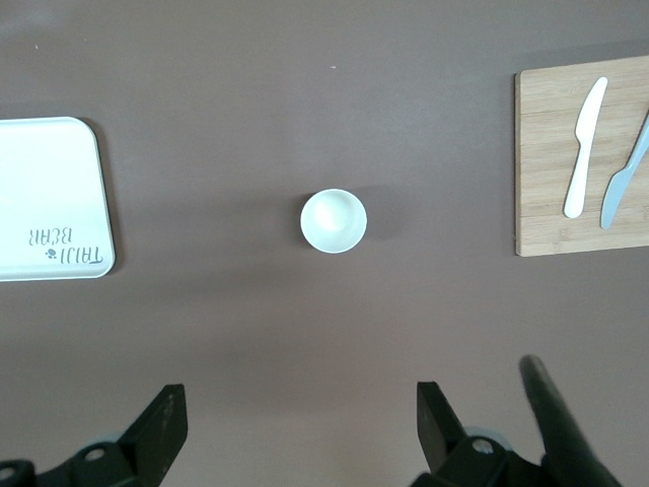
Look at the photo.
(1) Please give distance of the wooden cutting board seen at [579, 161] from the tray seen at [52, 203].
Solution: 710 millimeters
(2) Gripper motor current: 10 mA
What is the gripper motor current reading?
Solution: The gripper motor current reads 10 mA.
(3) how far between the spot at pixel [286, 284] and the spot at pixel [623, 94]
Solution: 496 millimeters
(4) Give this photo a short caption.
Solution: Gripper above a sparse tabletop
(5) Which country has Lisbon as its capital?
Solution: Portugal
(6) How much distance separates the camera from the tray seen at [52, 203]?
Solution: 541 millimeters
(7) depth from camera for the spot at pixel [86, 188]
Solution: 535 millimeters
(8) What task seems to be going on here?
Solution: Possibly picking up or arranging tableware
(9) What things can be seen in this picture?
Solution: There is a white tray, a small white round cup or bowl, a wooden board with two knives on it, and parts of a black gripper.
